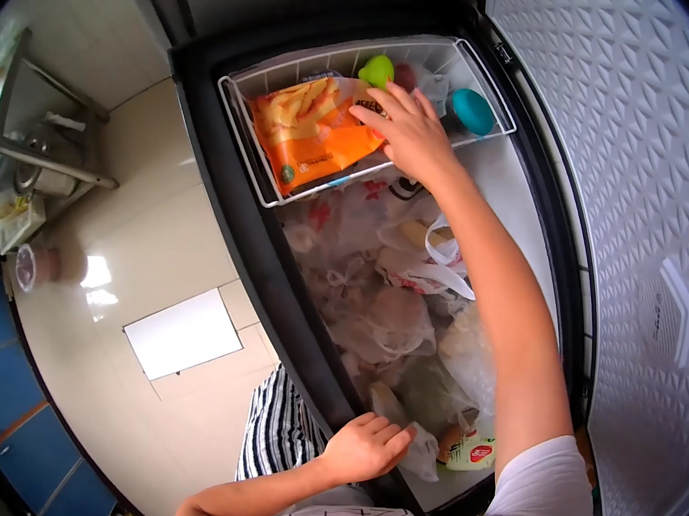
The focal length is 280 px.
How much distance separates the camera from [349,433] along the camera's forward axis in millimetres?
296

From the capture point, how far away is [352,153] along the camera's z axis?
356 millimetres

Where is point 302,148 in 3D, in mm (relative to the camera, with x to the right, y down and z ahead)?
(-54, -141, 340)

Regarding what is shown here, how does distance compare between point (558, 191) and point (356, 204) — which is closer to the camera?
point (558, 191)

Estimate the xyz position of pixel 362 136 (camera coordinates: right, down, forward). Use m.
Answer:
(0.025, -0.167, 0.359)

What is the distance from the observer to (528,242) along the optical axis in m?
0.45

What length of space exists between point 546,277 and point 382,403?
1.519 ft

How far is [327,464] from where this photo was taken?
278 millimetres

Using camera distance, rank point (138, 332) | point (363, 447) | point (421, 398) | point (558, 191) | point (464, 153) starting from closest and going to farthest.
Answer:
point (363, 447) → point (558, 191) → point (464, 153) → point (421, 398) → point (138, 332)

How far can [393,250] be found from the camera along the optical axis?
67.1 cm

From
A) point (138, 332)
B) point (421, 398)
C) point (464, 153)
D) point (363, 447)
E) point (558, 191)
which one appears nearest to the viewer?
point (363, 447)

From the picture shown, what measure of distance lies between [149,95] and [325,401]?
1.26 m

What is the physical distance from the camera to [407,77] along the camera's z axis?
15.79 inches

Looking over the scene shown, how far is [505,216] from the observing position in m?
0.48

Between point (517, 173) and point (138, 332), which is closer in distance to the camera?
point (517, 173)

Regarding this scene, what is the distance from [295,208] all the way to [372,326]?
0.960 feet

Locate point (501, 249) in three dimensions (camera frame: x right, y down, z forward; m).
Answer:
(0.162, -0.010, 0.258)

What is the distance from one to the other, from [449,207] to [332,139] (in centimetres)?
18.0

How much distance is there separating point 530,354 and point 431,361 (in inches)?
17.25

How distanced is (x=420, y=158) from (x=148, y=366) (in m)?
1.25

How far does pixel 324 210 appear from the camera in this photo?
1.804 feet

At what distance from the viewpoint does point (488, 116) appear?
0.39 meters
